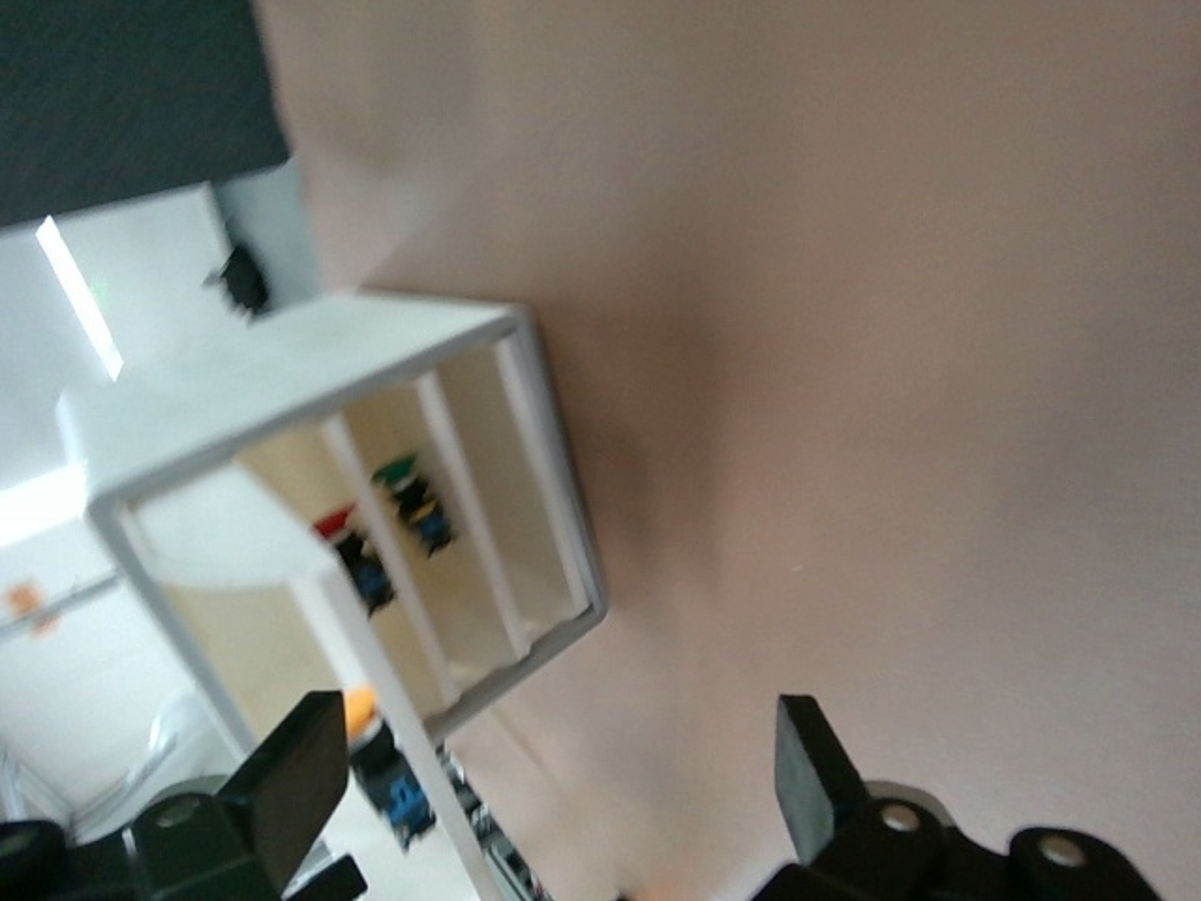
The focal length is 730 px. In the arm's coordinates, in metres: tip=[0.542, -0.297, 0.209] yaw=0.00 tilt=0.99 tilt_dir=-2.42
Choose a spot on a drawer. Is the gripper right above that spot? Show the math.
Drawer: at (545, 488)
Spot straight below the gripper: (999, 381)
Gap right in the picture ≈ -0.280 m
Gap up in the picture ≈ -0.221 m
Picture right, in the arm's axes = (cos(yaw), sin(yaw)) = (cos(0.00), sin(0.00)) = (1.000, 0.000)
Picture up, in the arm's axes = (-sin(yaw), cos(yaw)) = (0.000, 1.000)
Move = gap right * picture right + gap up * picture up = -0.280 * (1.000, 0.000) + (-0.221) * (0.000, 1.000) = (-0.280, -0.221) m
New position = tip + move = (0.542, -0.297) + (-0.280, -0.221) = (0.262, -0.518) m
Distance to move = sqrt((-0.280)^2 + (-0.221)^2) = 0.357 m
Lined up (within 0.02 m)? 0.357 >= 0.02, so no
